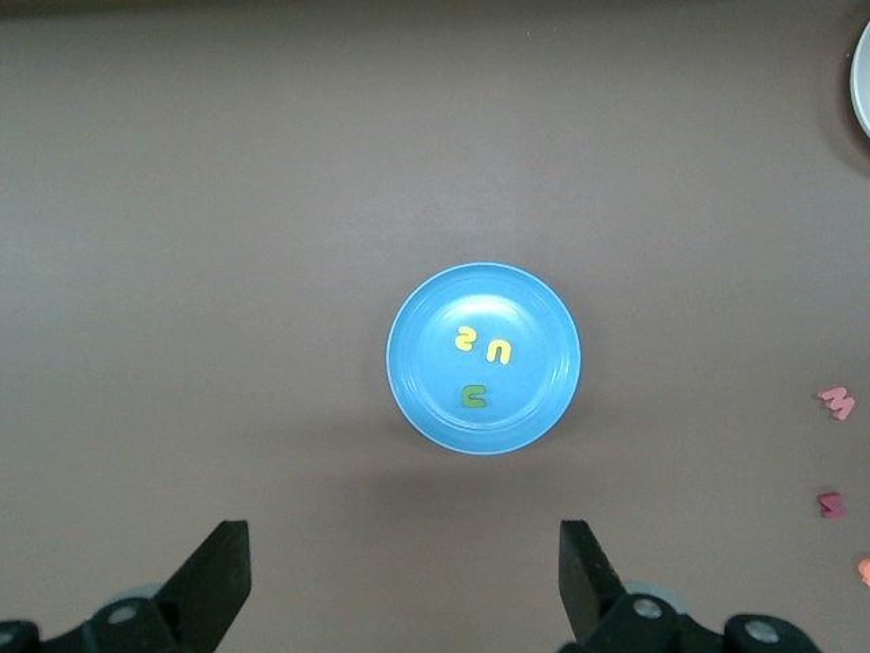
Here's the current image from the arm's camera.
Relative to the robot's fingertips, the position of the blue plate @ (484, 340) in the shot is higher.
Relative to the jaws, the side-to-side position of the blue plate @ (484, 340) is 5.7 cm right.
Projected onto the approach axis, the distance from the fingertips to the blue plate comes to 39.4 cm.
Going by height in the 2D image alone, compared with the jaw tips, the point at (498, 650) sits lower.
